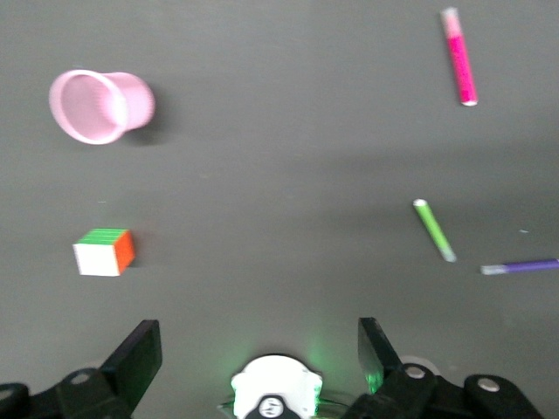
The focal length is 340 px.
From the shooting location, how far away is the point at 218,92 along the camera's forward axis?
0.501m

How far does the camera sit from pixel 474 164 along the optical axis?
1.727 feet

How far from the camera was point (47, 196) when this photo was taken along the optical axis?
582 mm

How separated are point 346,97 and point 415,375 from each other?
1.487ft

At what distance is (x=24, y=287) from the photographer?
0.663m

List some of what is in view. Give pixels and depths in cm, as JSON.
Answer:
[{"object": "colour cube", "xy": [100, 255], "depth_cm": 55.3}]

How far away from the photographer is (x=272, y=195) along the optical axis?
0.562 meters

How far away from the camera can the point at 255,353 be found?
2.315ft

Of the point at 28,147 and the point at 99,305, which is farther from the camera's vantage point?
the point at 99,305

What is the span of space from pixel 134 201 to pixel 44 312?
342mm

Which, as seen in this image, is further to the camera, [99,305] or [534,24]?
[99,305]

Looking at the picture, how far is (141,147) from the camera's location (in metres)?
0.540

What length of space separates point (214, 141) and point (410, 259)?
39.2cm

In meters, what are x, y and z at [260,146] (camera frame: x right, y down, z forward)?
(-0.034, -0.105, 0.529)

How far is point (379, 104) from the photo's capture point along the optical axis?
497 mm

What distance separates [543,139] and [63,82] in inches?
26.48

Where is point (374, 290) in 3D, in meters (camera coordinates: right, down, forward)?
(0.171, 0.143, 0.628)
